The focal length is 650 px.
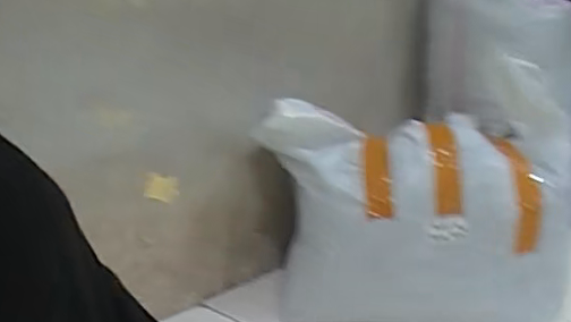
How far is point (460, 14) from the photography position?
1.26 metres

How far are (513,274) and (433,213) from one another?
0.572 feet

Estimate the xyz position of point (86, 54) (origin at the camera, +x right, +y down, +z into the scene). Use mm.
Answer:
(-228, -123, 846)

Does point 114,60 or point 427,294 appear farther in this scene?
point 427,294

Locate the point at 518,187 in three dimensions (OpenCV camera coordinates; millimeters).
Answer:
(342, 38, 914)

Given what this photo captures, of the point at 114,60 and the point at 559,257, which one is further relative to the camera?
the point at 559,257

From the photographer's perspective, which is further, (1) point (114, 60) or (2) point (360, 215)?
(2) point (360, 215)

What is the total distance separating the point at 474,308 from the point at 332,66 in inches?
21.18

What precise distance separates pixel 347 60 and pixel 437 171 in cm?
35.3

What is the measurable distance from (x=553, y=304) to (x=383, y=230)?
0.32 meters

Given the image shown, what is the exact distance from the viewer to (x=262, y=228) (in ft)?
3.71

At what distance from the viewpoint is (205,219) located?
109.2 centimetres

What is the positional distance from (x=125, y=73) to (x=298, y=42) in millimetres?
449

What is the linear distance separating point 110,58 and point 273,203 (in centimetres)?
35.8

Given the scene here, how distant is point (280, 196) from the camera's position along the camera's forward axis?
1.08 meters

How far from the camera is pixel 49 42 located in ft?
2.68

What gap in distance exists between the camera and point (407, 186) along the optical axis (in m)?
0.96

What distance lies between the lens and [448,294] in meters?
0.98

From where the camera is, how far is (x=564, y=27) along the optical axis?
51.68 inches

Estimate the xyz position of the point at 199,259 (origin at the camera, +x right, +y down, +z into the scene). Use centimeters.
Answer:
(-13.8, 16.5, 112.3)

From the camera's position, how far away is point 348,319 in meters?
1.01
